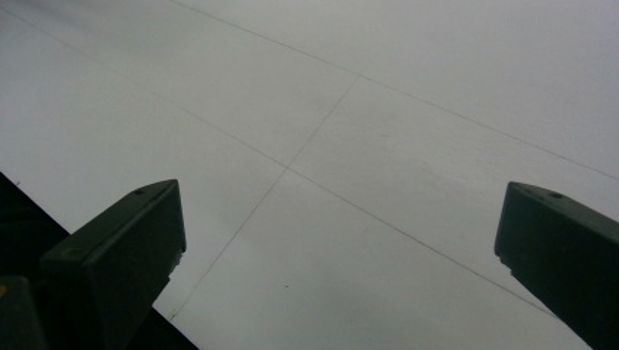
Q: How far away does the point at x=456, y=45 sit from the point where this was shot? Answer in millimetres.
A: 243 millimetres
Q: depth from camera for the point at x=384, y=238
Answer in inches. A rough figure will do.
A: 7 inches
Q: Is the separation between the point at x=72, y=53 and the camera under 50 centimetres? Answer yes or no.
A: yes
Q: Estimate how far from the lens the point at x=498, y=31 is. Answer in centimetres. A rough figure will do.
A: 25 centimetres
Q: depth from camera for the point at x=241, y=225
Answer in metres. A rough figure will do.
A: 0.19 metres
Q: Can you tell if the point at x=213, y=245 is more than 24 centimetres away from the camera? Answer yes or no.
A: no
